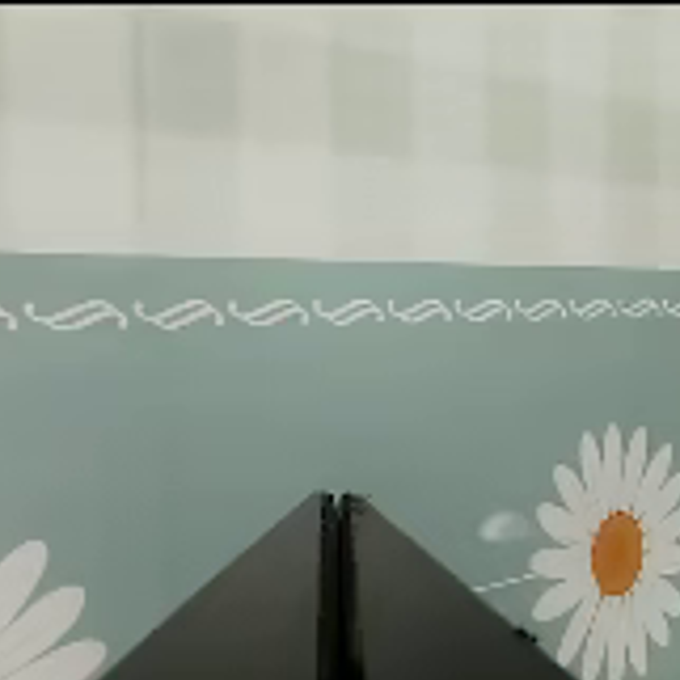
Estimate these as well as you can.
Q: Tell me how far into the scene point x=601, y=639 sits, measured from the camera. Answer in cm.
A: It's 45.6cm away.
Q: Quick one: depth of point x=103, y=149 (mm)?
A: The depth is 317mm.
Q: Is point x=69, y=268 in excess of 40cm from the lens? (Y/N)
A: N.
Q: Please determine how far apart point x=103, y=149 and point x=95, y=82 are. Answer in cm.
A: Approximately 2.1cm.
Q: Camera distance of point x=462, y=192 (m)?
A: Its depth is about 0.409m.
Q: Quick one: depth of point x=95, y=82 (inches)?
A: 12.4in.
